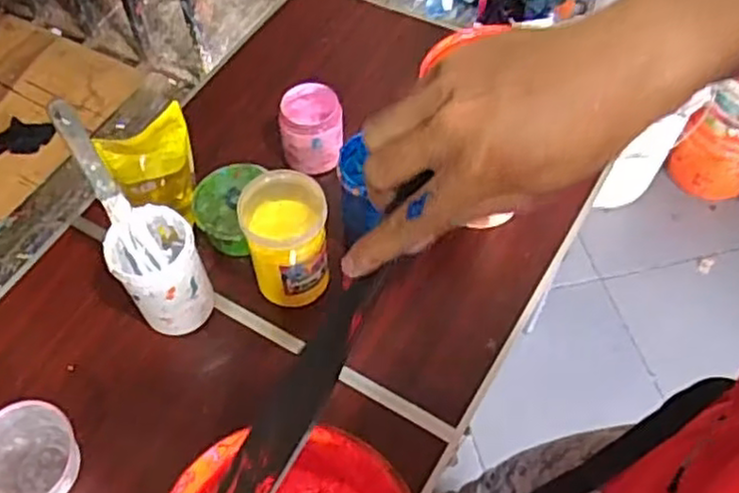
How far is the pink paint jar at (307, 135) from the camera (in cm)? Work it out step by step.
Edges: (311, 81), (311, 177)
True size ≈ 13.3 cm
Size in pixels = 177 - 81 = 96 px
Focal length ≈ 710 px
Distance = focal length × true size / size in pixels = 710 × 13.3 / 96 = 98.4 cm
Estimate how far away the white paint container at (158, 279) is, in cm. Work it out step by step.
Edges: (125, 215), (204, 325)
True size ≈ 16.1 cm
Size in pixels = √((204 - 125)² + (325 - 215)²) = 135 px
Distance = focal length × true size / size in pixels = 710 × 16.1 / 135 = 84.7 cm
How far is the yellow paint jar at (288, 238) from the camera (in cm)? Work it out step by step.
Edges: (281, 170), (285, 308)
True size ≈ 16.5 cm
Size in pixels = √((285 - 281)² + (308 - 170)²) = 138 px
Distance = focal length × true size / size in pixels = 710 × 16.5 / 138 = 84.9 cm
